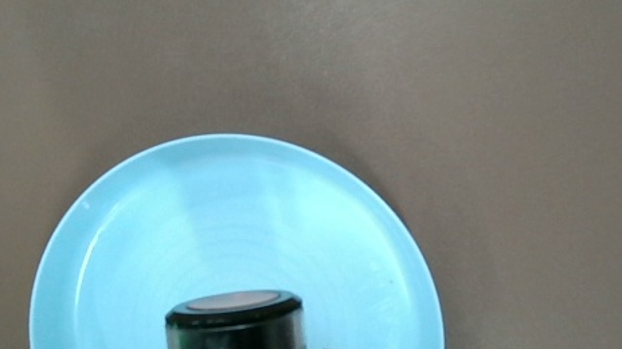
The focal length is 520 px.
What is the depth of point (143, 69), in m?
0.238
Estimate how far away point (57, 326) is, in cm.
24.3
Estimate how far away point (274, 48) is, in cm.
23.2
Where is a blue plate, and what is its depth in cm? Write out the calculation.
Location: (212, 214)
Endpoints: (35, 281), (433, 284)
Size in the image = √((433 − 35)² + (284 − 281)²) = 398 px
Actual size ≈ 17.6 cm
Distance from the camera = focal length × actual size ÷ size in the image = 520 × 17.6 ÷ 398 = 23.0 cm
